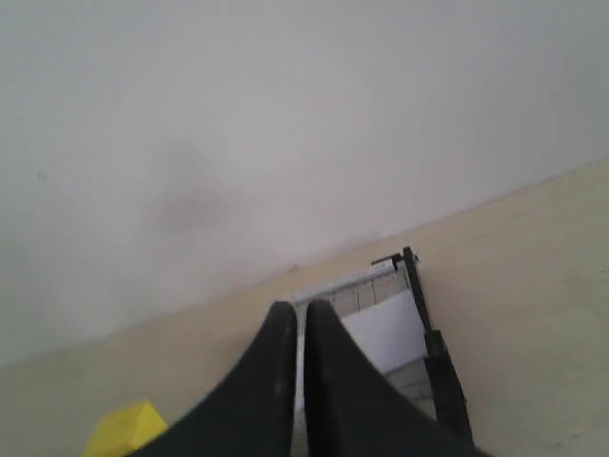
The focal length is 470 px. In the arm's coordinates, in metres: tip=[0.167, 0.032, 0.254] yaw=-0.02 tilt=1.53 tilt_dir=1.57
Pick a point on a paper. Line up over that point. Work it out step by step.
Paper: at (385, 329)
Going straight down, the gripper lands: below the image
Error right in the image ≈ -0.022 m
Error up in the image ≈ 0.298 m
Image right, in the arm's axes = (cos(yaw), sin(yaw)) = (cos(-0.02), sin(-0.02)) = (1.000, -0.020)
Image up, in the arm's axes = (-sin(yaw), cos(yaw)) = (0.020, 1.000)
Move = error right × image right + error up × image up = -0.022 × (1.000, -0.020) + 0.298 × (0.020, 1.000) = (-0.016, 0.298) m
Target = tip + move = (0.167, 0.032) + (-0.016, 0.298) = (0.151, 0.330) m
Length of the move = √((-0.016)² + 0.298²) = 0.298 m
Lined up before moving (within 0.02 m)? 0.298 ≥ 0.02, so no
